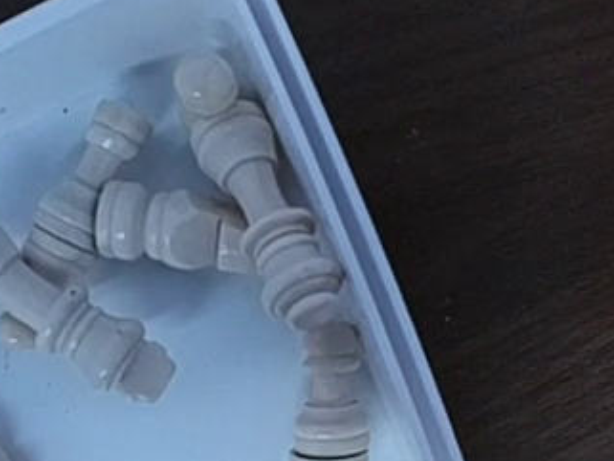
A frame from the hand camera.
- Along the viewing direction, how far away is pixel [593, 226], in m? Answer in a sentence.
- The range from the camera to pixel [593, 226] is 0.15 meters.
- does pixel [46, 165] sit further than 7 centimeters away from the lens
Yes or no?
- yes
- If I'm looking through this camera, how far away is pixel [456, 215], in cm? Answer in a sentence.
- Relative to the camera, pixel [456, 215] sits at a depth of 15 centimeters.
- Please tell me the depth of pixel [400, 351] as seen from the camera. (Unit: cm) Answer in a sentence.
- Seen from the camera, pixel [400, 351] lies at a depth of 11 centimeters.
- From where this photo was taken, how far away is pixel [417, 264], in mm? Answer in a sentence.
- Pixel [417, 264] sits 149 millimeters from the camera.
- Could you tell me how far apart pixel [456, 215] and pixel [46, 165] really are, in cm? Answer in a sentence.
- The distance of pixel [456, 215] from pixel [46, 165] is about 10 centimeters.
